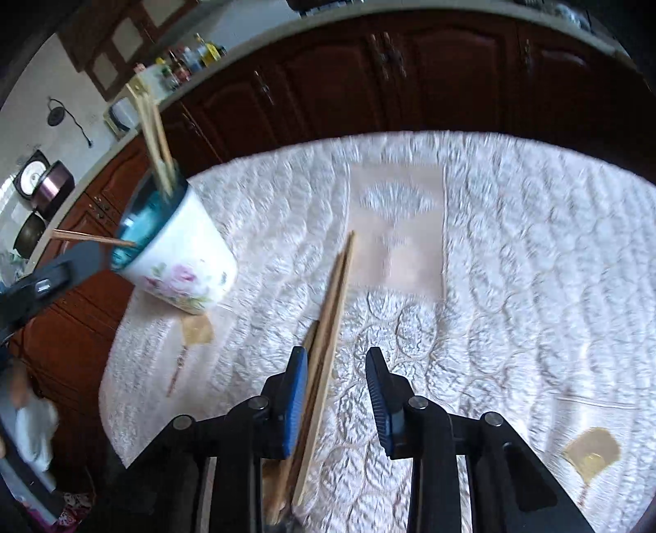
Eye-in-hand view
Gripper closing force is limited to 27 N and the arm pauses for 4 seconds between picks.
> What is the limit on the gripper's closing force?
The closing force is limited to 27 N.
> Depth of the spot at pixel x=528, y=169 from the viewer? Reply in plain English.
I'd estimate 16.4 cm.
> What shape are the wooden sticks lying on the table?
They are long, thin and straight.
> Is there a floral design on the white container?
Yes, the white container has a floral design on it.
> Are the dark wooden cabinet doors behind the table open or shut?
The cabinet doors are shut.
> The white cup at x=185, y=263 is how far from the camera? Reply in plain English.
The white cup at x=185, y=263 sits about 20.4 cm away.
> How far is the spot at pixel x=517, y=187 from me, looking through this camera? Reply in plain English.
Estimated at 17.1 cm.
